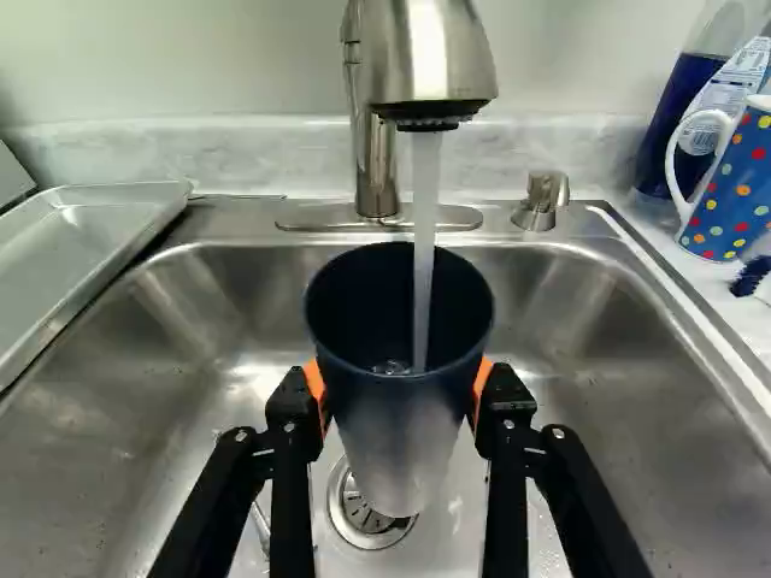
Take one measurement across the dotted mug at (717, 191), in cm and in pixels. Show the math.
Actual span ≈ 14.9 cm
Edges: (717, 110), (717, 261)
Apparent span = 261 − 110 = 151 px
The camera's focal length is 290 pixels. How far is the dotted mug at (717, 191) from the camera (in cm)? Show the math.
Depth = focal length × actual span ÷ apparent span = 290 × 14.9 ÷ 151 = 28.6 cm
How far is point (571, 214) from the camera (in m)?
0.368
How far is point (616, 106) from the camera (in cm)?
36.3
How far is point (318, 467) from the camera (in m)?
0.349
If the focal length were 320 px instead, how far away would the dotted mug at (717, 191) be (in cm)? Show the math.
Depth = focal length × actual span ÷ apparent span = 320 × 14.9 ÷ 151 = 31.6 cm
